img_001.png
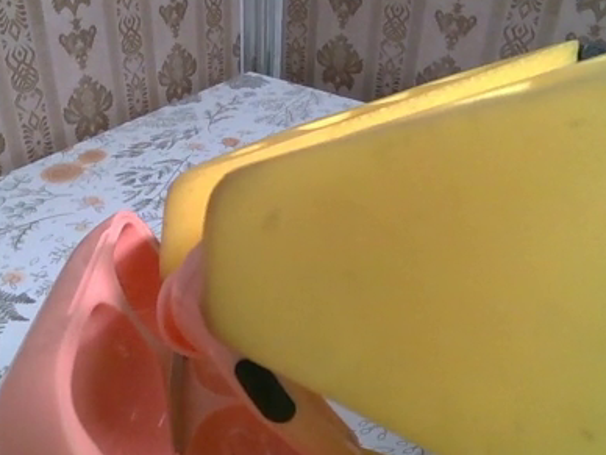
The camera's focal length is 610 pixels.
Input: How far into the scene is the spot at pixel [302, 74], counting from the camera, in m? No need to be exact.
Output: 0.85 metres
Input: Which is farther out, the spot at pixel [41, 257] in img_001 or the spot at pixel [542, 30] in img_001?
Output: the spot at pixel [542, 30] in img_001
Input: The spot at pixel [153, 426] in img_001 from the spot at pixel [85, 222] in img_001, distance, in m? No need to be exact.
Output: 0.46 metres
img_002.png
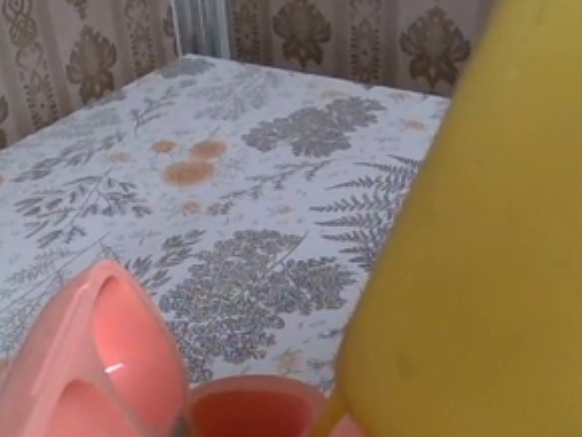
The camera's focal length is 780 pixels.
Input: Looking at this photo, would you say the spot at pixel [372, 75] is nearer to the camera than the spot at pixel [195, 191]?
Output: no
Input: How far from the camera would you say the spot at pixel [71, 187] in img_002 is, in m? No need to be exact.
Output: 0.59 metres
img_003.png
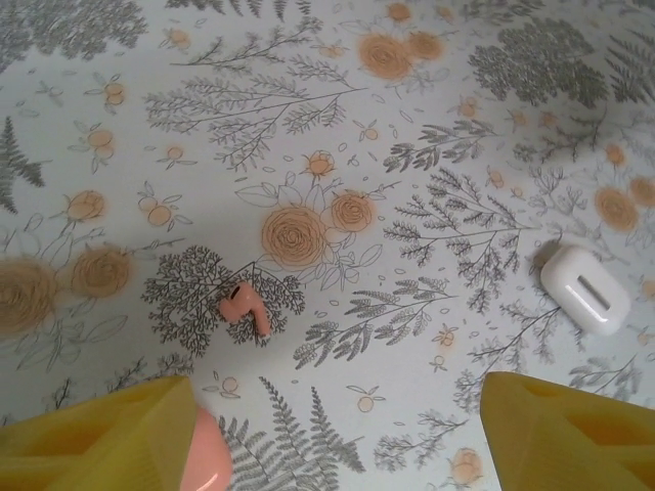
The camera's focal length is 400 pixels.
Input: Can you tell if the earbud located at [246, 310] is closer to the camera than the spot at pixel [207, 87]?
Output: yes
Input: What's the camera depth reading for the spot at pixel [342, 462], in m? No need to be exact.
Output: 0.20 metres
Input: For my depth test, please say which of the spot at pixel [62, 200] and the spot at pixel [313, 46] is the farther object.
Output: the spot at pixel [313, 46]
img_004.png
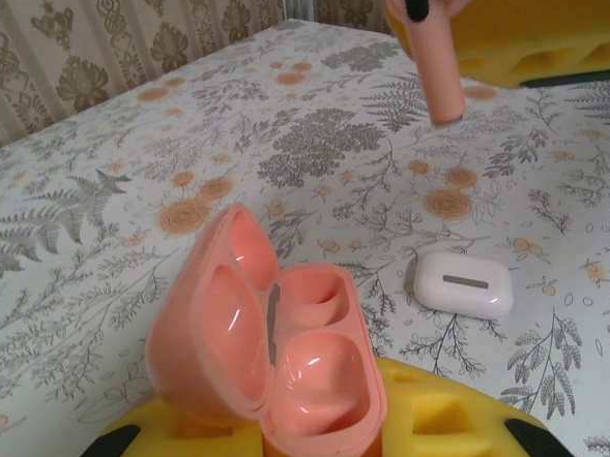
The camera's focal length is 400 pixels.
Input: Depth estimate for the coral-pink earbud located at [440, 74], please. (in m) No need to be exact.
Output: 0.06 metres
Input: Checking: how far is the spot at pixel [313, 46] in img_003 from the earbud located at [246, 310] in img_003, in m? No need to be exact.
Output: 0.21 metres
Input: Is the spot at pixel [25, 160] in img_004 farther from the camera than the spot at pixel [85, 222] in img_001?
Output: no
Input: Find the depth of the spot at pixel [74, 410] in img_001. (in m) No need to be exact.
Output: 0.06 metres
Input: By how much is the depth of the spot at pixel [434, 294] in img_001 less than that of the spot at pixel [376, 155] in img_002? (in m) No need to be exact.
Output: 0.56 metres
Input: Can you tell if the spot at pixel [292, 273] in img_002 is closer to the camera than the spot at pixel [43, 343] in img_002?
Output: no
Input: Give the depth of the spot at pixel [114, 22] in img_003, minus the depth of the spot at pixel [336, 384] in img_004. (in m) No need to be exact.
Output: 0.19 metres
